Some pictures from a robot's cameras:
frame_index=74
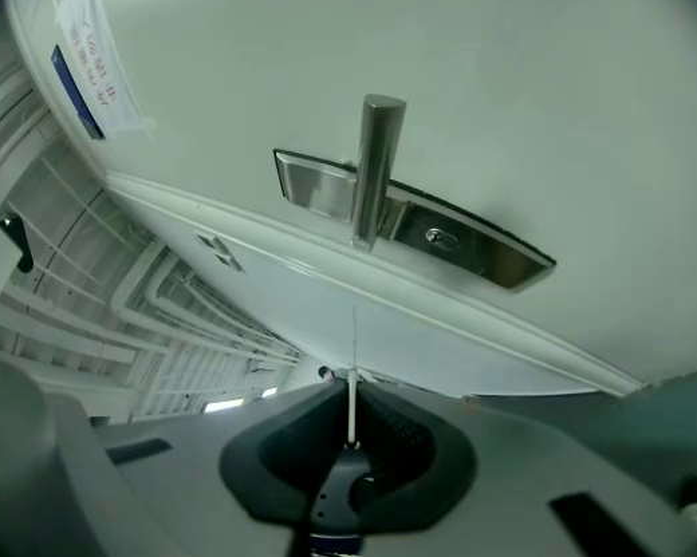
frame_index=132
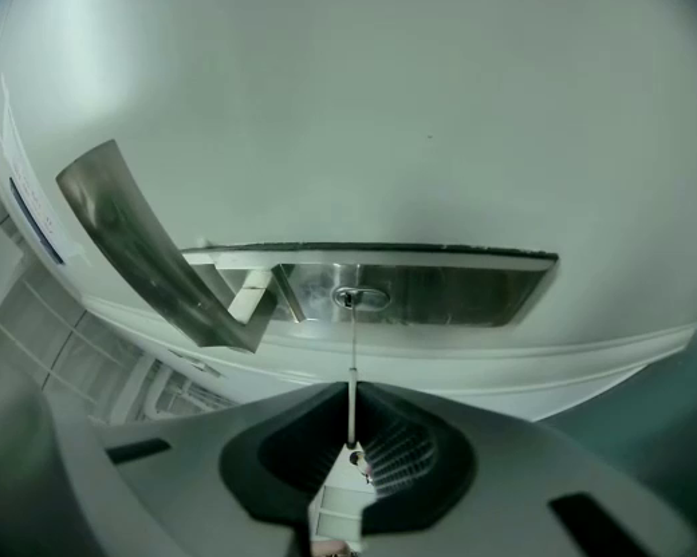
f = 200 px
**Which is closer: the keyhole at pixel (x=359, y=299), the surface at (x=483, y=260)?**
surface at (x=483, y=260)

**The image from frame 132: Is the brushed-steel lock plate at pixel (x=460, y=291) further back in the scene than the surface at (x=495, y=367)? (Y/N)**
N

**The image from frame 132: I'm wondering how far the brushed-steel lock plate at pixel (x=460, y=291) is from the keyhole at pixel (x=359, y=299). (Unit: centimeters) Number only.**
6.3

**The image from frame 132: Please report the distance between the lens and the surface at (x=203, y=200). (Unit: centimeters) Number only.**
10.7

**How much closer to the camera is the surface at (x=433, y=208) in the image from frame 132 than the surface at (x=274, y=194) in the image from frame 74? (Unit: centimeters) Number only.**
16.7

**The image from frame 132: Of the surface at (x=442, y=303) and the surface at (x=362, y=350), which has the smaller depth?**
surface at (x=442, y=303)

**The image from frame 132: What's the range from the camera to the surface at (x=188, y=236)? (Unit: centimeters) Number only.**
13.0

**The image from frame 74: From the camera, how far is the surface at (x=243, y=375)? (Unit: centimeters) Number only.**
294.8

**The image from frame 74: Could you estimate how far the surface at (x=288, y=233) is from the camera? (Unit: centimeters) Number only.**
32.8

